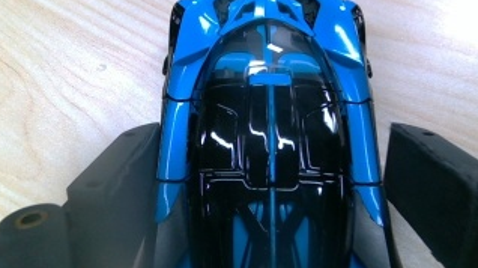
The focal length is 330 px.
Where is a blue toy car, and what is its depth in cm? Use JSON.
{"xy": [269, 164], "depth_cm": 7.2}
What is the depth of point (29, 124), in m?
0.124
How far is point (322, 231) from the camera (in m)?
0.070
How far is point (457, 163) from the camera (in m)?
0.068
